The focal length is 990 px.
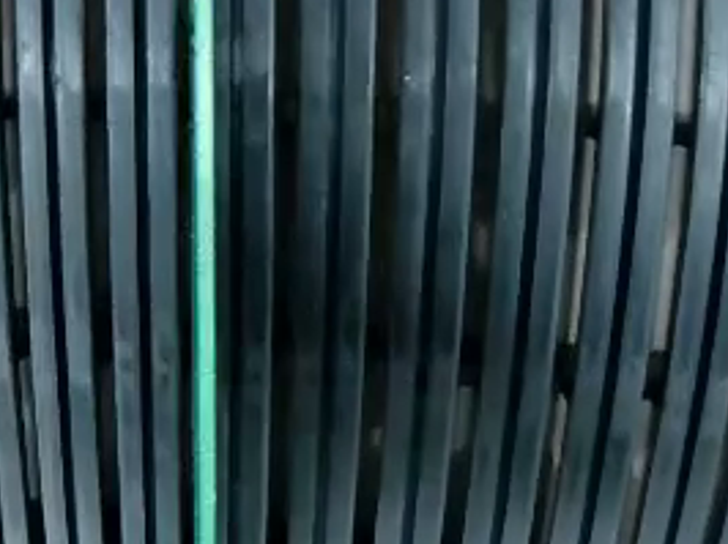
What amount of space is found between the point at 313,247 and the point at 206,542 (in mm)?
53

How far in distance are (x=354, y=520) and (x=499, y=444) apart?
1.19 inches

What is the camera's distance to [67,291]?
0.541ft

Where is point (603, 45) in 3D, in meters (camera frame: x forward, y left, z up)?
(0.154, -0.039, 0.036)

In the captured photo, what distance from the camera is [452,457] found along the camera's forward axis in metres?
0.173

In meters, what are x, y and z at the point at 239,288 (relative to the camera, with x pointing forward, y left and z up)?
(0.167, 0.021, -0.003)

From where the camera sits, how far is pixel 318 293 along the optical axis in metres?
0.163

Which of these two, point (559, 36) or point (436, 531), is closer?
point (559, 36)

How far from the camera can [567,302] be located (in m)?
0.165

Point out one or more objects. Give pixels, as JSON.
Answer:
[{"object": "PCB", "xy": [201, 321]}]

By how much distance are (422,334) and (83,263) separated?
0.059 meters

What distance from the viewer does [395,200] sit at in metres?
0.163

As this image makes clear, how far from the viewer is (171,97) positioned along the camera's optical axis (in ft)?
0.513

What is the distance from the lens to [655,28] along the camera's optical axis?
0.150m

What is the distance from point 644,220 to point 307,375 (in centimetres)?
6.2

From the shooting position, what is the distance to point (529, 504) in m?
0.169
